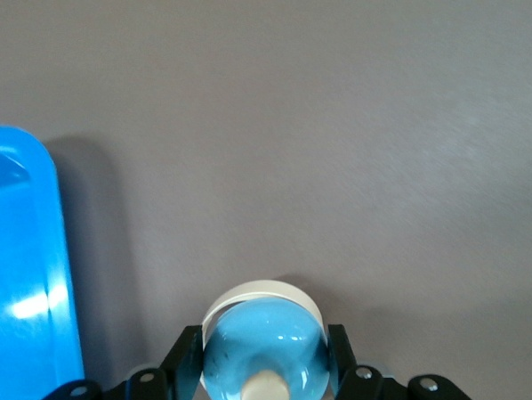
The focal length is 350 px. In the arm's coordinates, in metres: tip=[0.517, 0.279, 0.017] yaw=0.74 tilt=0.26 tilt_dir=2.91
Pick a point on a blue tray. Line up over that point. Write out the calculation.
Blue tray: at (40, 349)
Spot straight below the gripper: (264, 340)
Error right in the picture ≈ -0.138 m
Error up in the picture ≈ -0.013 m
Picture right, in the arm's axes = (cos(yaw), sin(yaw)) = (cos(0.74), sin(0.74)) = (0.738, 0.674)
Picture up, in the arm's axes = (-sin(yaw), cos(yaw)) = (-0.674, 0.738)
Move = error right * picture right + error up * picture up = -0.138 * (0.738, 0.674) + (-0.013) * (-0.674, 0.738) = (-0.093, -0.103) m
Target = tip + move = (0.517, 0.279) + (-0.093, -0.103) = (0.424, 0.176) m
Distance to move = sqrt((-0.093)^2 + (-0.103)^2) = 0.139 m
Lined up to begin with (within 0.02 m)? 0.139 >= 0.02, so no
